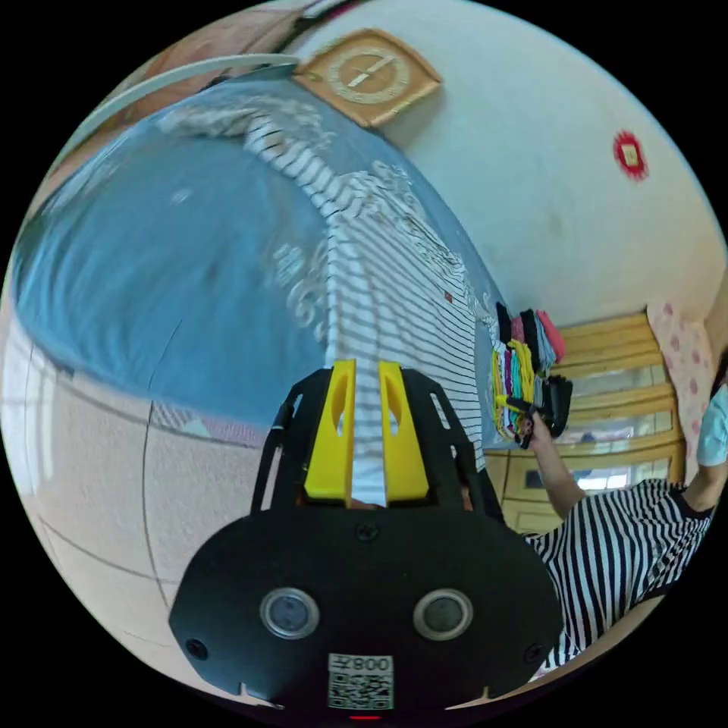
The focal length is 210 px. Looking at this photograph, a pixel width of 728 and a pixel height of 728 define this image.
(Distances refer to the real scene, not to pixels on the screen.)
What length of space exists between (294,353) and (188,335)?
157mm

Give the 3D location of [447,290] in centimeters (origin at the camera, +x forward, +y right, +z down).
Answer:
(74.7, 30.3, -31.2)

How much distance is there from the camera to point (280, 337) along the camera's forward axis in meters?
0.305

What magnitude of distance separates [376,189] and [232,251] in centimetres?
51.8

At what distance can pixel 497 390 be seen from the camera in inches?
41.01

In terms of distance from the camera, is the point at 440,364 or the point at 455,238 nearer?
the point at 440,364

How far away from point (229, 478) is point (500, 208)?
219.4 centimetres

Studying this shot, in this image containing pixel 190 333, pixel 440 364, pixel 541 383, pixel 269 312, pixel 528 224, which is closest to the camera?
pixel 190 333

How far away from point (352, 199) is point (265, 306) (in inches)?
15.22

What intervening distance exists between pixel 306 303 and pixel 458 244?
1.112 meters

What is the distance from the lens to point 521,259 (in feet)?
4.271

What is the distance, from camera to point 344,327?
1.290 feet

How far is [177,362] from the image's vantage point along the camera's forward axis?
0.651 ft

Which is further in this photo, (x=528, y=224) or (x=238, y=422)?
(x=528, y=224)

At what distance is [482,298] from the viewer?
4.052ft

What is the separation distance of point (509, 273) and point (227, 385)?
81.12 inches

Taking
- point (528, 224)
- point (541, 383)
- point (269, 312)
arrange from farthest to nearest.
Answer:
point (541, 383)
point (528, 224)
point (269, 312)

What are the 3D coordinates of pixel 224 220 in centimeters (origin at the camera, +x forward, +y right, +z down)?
(23.8, -22.6, -24.0)

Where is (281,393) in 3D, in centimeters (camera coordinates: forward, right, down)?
(29.3, -12.4, 3.1)

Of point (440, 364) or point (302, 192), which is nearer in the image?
point (302, 192)

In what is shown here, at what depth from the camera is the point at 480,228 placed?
116.0cm

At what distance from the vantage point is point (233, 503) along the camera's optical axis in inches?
32.69

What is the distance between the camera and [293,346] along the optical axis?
0.319 metres
